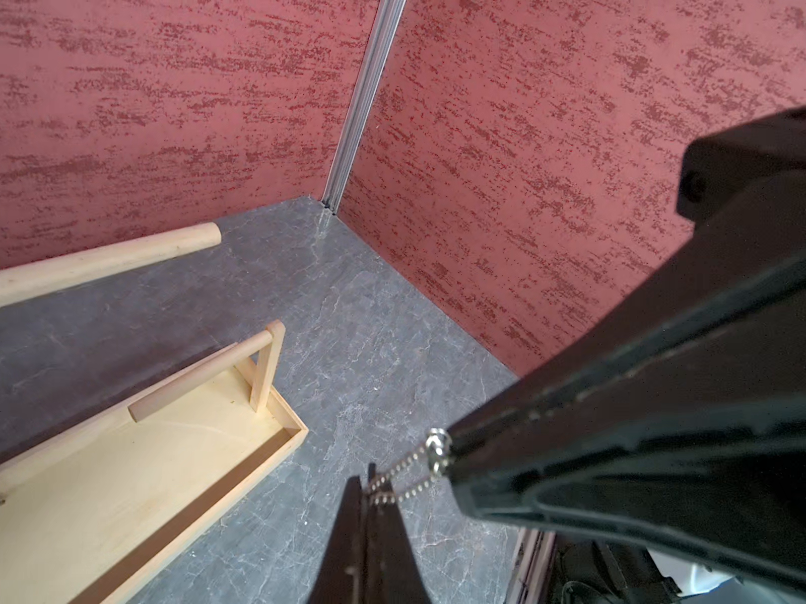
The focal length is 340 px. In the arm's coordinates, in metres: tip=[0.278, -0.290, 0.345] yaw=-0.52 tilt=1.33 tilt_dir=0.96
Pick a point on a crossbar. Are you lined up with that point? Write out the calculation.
Crossbar: at (71, 272)
Where the gripper would land if lowered vertically: (368, 492)
Gap right in the image ≈ -0.159 m
Gap up in the image ≈ 0.125 m
Image right, in the arm's axes = (cos(yaw), sin(yaw)) = (cos(-0.52), sin(-0.52)) = (0.868, -0.497)
Image up, in the arm's axes = (-sin(yaw), cos(yaw)) = (0.497, 0.868)
Move = gap right × image right + gap up × image up = -0.159 × (0.868, -0.497) + 0.125 × (0.497, 0.868) = (-0.076, 0.188) m
Target = tip + move = (0.278, -0.290) + (-0.076, 0.188) = (0.202, -0.102) m
Length of the move = √((-0.076)² + 0.188²) = 0.203 m
Lined up (within 0.02 m)? 0.203 ≥ 0.02, so no
